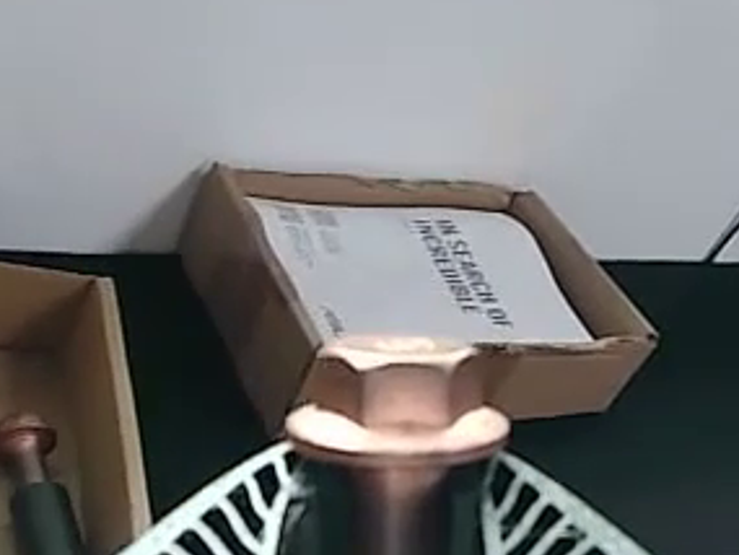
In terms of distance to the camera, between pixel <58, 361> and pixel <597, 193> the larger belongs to pixel <597, 193>.
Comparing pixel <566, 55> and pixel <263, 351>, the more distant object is pixel <566, 55>.
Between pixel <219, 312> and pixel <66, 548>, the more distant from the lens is pixel <219, 312>.
